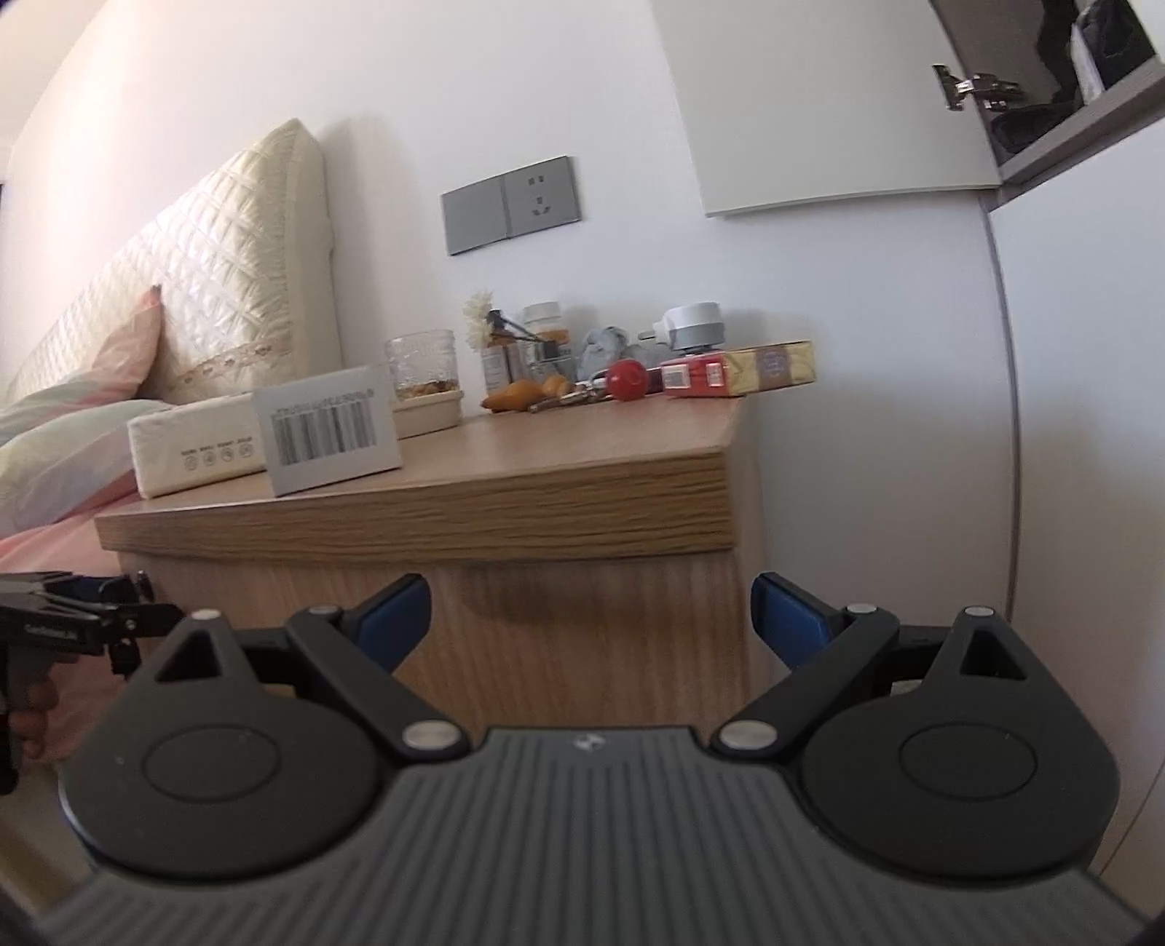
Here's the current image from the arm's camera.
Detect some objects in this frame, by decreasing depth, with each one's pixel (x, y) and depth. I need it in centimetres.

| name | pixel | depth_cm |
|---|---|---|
| gray wall socket | [542, 196] | 58.2 |
| cream quilted headboard | [240, 261] | 56.6 |
| clear glass cup | [421, 364] | 53.0 |
| white cabinet door | [781, 102] | 46.8 |
| red ball | [626, 379] | 36.3 |
| white tissue pack | [179, 448] | 29.3 |
| red and yellow box | [736, 372] | 24.3 |
| white cardboard box | [332, 427] | 17.7 |

